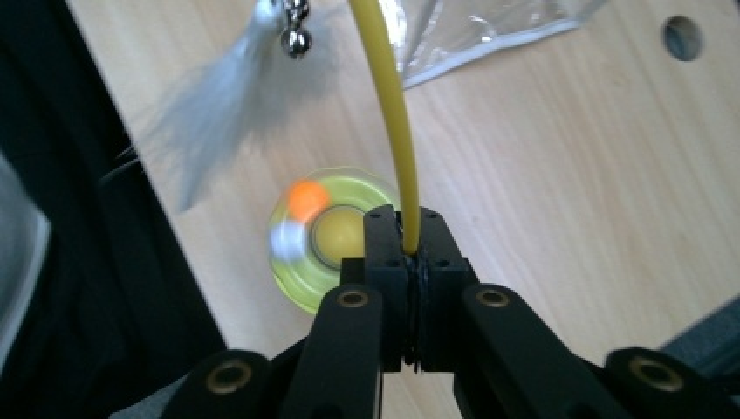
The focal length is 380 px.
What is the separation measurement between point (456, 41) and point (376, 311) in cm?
32.3

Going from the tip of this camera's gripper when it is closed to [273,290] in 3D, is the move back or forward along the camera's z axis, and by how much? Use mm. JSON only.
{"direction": "forward", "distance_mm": 179}

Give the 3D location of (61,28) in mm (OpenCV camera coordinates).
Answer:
(-277, -162, 340)

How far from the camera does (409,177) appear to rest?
0.082m

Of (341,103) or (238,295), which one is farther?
(341,103)

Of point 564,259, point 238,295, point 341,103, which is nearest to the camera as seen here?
point 238,295

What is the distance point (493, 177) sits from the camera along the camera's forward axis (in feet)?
1.088

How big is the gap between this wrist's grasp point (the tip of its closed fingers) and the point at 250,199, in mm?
209

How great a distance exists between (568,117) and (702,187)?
158mm

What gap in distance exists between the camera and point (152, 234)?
35.7 cm

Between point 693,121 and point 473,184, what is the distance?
0.251 metres

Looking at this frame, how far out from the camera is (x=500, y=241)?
326 mm

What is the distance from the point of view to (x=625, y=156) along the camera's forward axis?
1.180 ft

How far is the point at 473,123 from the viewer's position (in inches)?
13.14

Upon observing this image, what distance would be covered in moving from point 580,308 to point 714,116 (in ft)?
0.824

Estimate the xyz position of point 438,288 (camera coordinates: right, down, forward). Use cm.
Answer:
(1.5, 1.7, 8.1)

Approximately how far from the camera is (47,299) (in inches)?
13.44

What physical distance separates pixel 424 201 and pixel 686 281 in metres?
0.268

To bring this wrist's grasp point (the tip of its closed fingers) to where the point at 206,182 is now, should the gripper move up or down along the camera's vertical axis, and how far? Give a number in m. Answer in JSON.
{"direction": "up", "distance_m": 0.027}

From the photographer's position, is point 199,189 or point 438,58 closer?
point 199,189

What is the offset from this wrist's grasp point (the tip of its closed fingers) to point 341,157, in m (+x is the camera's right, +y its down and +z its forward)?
(-0.032, -0.048, 0.197)

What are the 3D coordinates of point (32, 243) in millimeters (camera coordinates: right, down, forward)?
(-301, 31, 336)

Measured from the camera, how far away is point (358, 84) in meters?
0.319

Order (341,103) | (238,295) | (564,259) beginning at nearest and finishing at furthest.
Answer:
(238,295)
(341,103)
(564,259)

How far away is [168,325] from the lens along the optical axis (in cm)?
36.0

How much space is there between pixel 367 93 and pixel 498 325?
0.923ft
